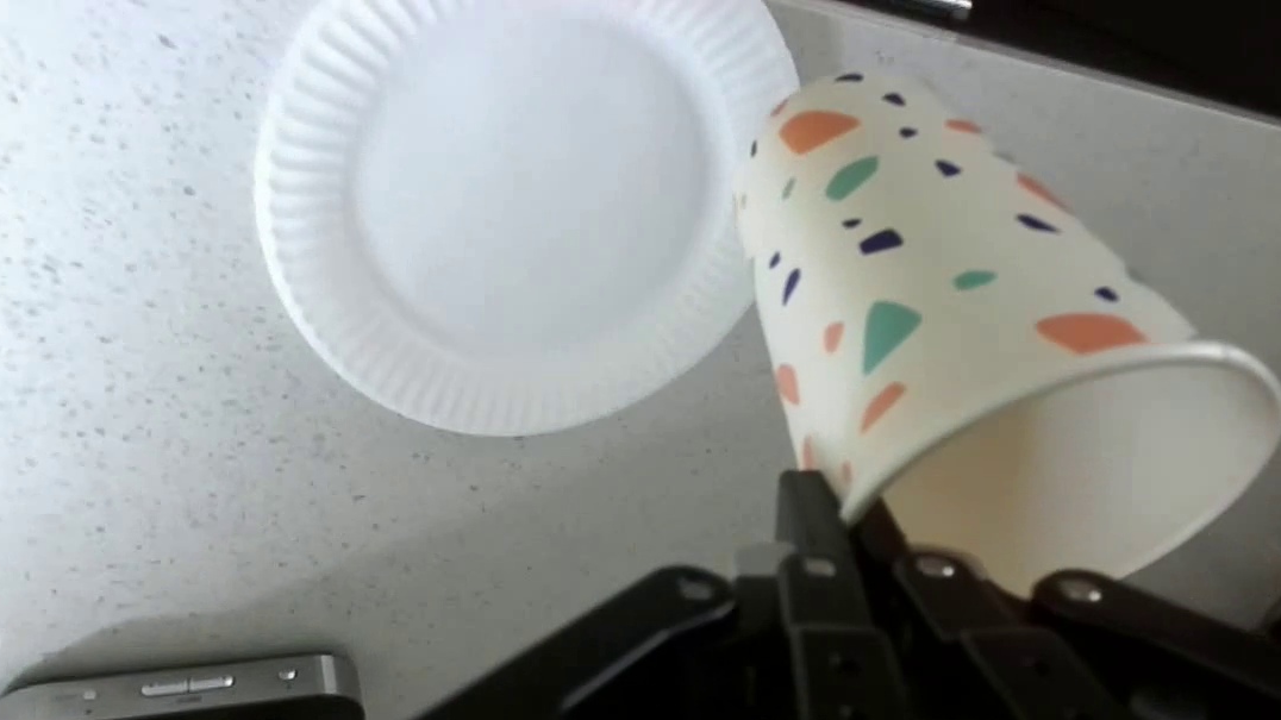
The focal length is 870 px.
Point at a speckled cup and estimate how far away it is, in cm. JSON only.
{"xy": [930, 286], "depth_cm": 15.4}
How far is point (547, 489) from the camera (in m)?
0.473
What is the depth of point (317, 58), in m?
0.297
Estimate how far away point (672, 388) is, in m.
0.463
